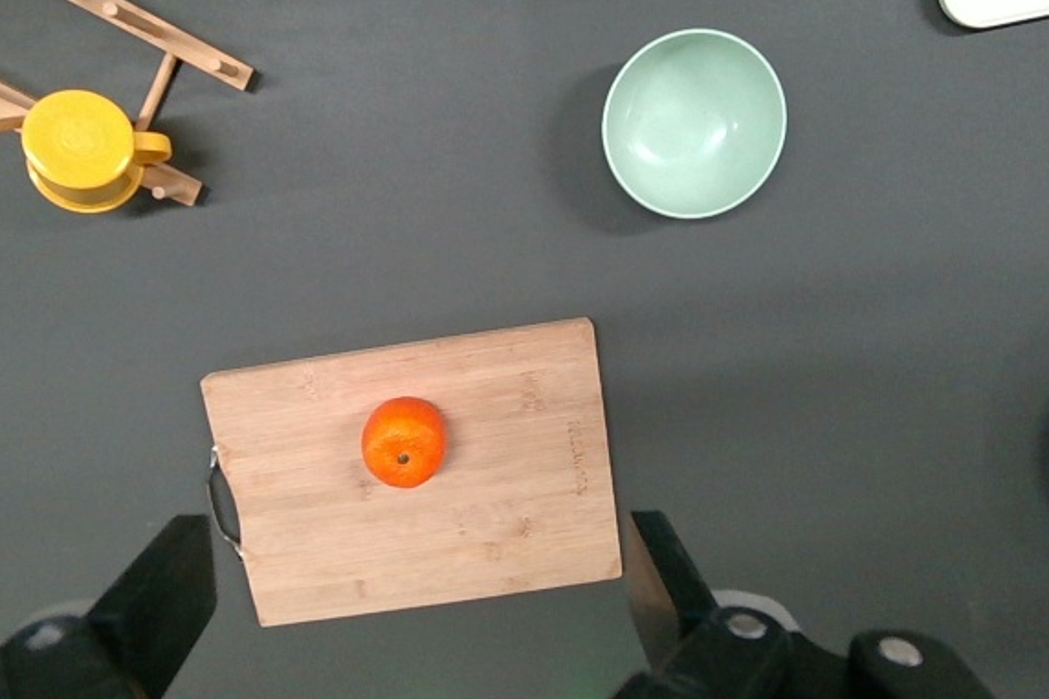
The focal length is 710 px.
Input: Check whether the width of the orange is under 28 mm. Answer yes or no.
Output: no
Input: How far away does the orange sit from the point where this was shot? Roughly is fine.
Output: From where the picture was taken, the orange is about 547 mm away.
